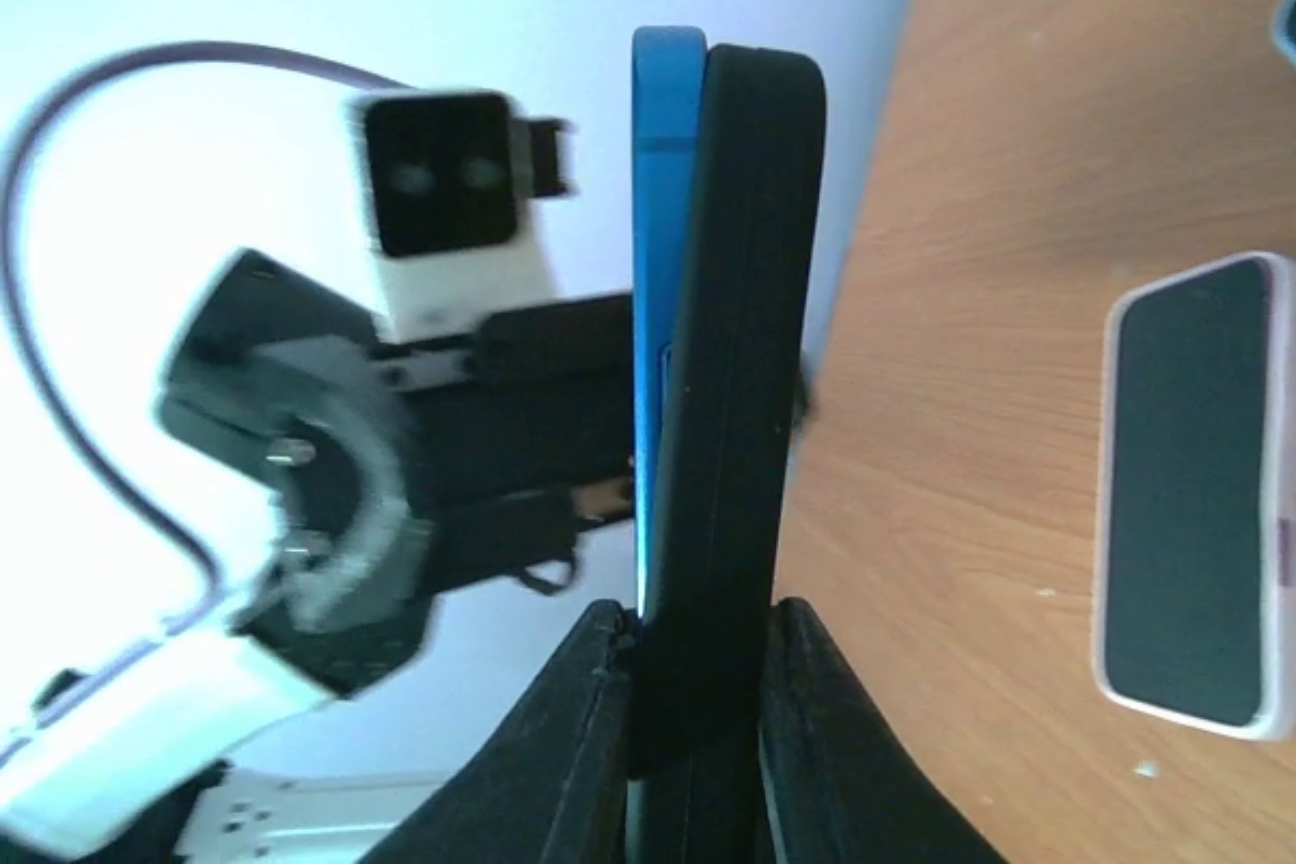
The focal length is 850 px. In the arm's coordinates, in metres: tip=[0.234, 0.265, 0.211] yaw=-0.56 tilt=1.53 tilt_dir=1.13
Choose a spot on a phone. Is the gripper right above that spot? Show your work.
Phone: at (1200, 595)
Where the gripper would land: right of the image
Error right in the image ~ -0.077 m
Error up in the image ~ 0.112 m
Image right, in the arm's axes = (cos(yaw), sin(yaw)) = (cos(-0.56), sin(-0.56)) = (0.847, -0.531)
Image up, in the arm's axes = (-sin(yaw), cos(yaw)) = (0.531, 0.847)
Move = error right * image right + error up * image up = -0.077 * (0.847, -0.531) + 0.112 * (0.531, 0.847) = (-0.006, 0.136) m
Goal = tip + move = (0.234, 0.265) + (-0.006, 0.136) = (0.228, 0.401) m
Length of the move = sqrt((-0.006)**2 + 0.136**2) = 0.136 m
Lined up (within 0.02 m)? 0.136 >= 0.02, so no
